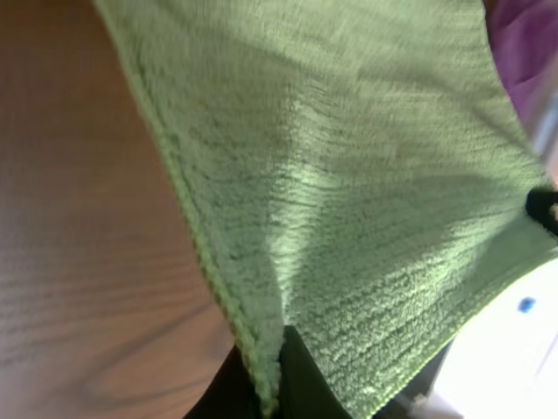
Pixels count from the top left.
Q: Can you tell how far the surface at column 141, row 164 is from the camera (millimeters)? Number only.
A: 184
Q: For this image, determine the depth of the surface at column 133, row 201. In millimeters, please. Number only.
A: 188
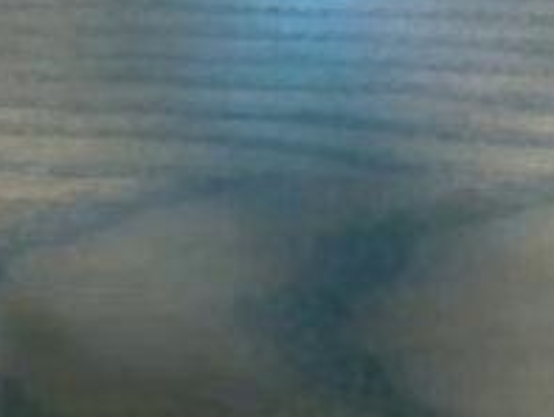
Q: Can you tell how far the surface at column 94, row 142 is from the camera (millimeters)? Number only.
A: 214
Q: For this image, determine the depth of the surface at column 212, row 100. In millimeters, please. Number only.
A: 222
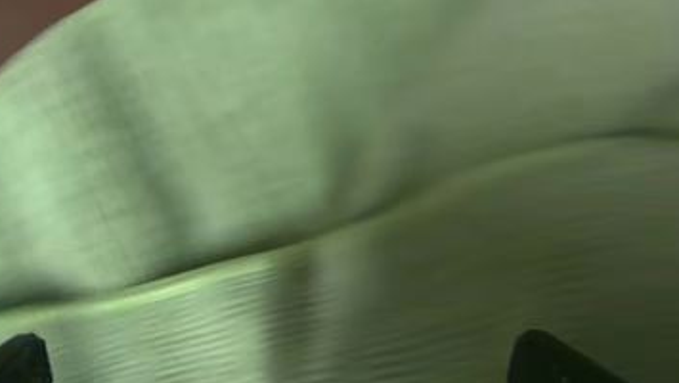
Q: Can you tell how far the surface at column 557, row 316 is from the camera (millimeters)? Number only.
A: 163
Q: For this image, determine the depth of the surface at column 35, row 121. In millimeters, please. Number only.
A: 170
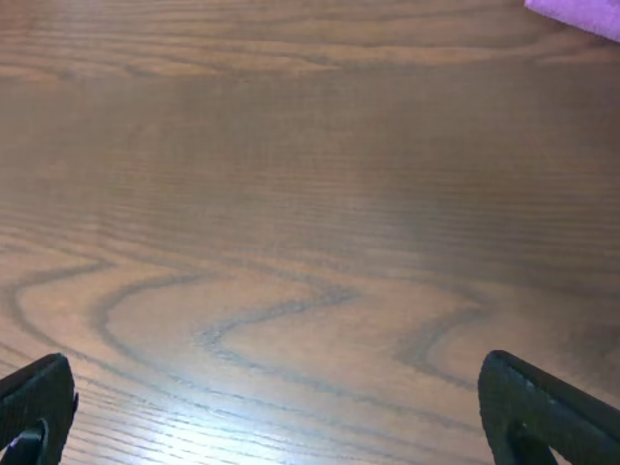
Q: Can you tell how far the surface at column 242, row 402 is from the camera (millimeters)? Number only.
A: 280
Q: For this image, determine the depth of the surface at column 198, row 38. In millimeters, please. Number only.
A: 378
